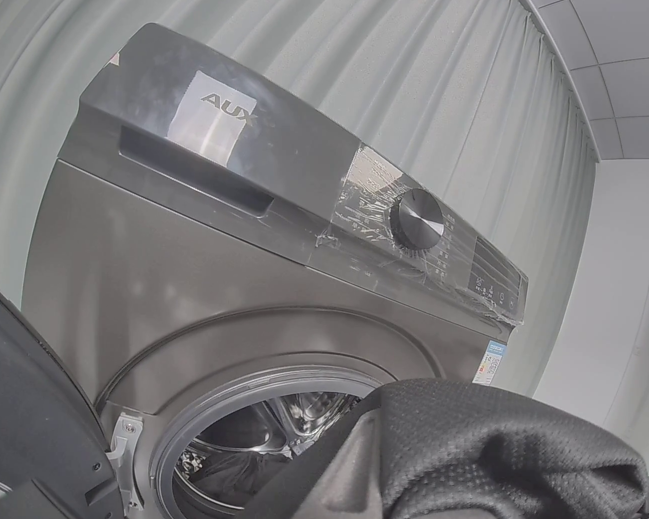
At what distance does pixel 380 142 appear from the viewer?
826 millimetres

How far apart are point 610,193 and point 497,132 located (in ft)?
6.796

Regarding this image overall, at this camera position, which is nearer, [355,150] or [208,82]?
[208,82]

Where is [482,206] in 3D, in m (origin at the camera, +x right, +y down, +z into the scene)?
(0.715, -0.258, 1.042)

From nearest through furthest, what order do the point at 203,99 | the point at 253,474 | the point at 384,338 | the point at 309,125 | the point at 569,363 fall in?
the point at 203,99 < the point at 309,125 < the point at 384,338 < the point at 253,474 < the point at 569,363

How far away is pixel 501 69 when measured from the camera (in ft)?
3.350

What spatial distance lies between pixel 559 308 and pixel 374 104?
2.160 meters

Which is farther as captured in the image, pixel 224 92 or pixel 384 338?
pixel 384 338

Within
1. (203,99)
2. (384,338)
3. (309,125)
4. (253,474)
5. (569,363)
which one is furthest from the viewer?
(569,363)

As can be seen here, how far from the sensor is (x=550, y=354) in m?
1.640

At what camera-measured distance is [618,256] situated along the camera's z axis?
1.392 meters

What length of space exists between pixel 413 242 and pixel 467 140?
1.046 metres

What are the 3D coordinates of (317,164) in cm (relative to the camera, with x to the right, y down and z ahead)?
(-0.8, -7.5, 20.4)

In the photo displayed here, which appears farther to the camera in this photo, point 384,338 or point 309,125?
point 384,338

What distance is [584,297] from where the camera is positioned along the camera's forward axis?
1562mm

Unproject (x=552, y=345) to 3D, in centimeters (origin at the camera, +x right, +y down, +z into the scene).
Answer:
(194.4, 74.9, 162.7)

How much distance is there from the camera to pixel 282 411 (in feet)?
1.772

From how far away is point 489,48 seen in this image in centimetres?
97.9

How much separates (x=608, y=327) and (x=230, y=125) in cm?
273.2

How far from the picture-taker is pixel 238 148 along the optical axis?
0.179m

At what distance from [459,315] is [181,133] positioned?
1.087ft

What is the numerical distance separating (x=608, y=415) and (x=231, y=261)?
105.66 inches

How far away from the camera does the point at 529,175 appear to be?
1181mm
